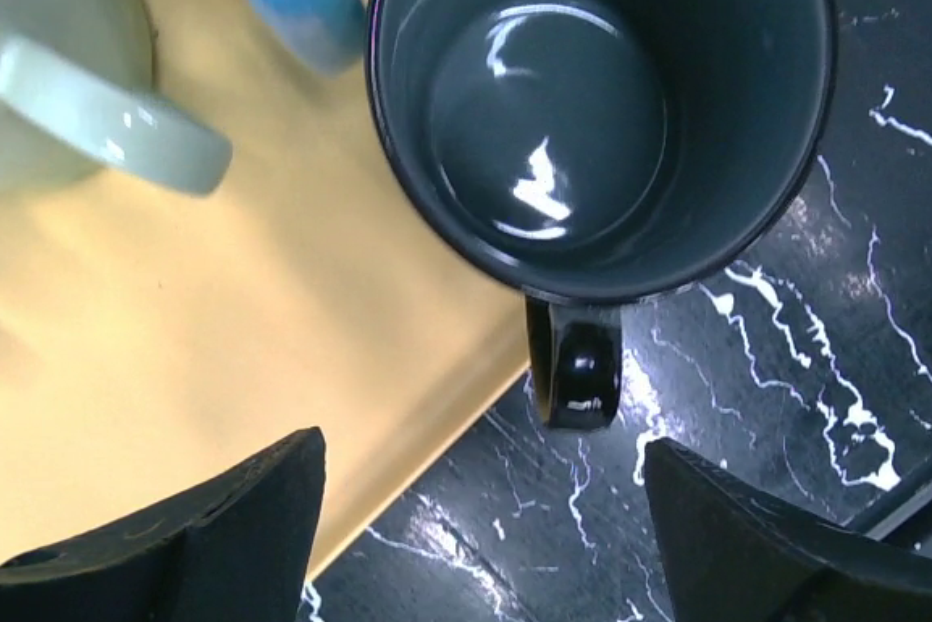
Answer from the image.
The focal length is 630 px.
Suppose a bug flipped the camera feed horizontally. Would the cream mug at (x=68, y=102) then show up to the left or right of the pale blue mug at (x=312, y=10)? Right.
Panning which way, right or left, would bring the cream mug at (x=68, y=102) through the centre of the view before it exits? Left.
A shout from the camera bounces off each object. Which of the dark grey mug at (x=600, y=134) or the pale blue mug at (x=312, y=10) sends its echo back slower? The dark grey mug.
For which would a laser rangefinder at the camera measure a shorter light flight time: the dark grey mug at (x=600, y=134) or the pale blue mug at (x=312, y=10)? The pale blue mug.
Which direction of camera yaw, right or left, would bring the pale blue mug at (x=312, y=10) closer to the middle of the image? Left.
